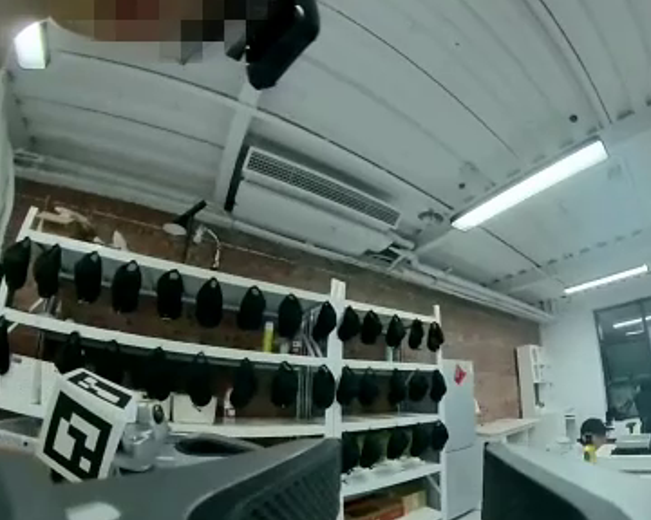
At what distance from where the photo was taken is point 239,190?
206.9 cm

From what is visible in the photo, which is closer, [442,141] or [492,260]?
[442,141]

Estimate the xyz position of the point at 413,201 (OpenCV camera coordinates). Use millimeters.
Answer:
(774, -559, 2415)

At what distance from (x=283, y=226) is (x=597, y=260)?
11.898 feet

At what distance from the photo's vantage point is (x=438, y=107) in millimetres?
1548

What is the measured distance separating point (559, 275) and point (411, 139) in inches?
113.39

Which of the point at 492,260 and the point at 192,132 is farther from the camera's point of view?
the point at 492,260

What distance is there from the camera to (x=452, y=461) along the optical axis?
170.6 centimetres

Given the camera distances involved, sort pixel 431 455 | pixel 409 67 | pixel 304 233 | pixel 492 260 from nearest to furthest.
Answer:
pixel 409 67 → pixel 431 455 → pixel 304 233 → pixel 492 260

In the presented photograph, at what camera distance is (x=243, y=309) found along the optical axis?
62.37 inches

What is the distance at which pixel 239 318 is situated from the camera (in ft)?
5.21

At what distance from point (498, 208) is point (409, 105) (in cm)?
92.5

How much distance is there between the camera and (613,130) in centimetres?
110.2

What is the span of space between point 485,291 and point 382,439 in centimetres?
242.8

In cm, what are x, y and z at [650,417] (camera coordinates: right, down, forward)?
(296.3, 140.6, 105.4)

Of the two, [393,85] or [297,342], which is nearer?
[393,85]

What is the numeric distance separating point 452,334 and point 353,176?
89.64 inches

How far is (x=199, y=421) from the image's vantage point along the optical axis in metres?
1.35

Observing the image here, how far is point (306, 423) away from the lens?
1582mm

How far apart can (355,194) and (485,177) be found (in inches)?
42.10

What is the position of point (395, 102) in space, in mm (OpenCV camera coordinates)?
(374, -999, 1595)

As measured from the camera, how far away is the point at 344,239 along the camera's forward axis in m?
2.50

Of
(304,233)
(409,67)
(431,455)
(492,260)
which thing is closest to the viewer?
(409,67)
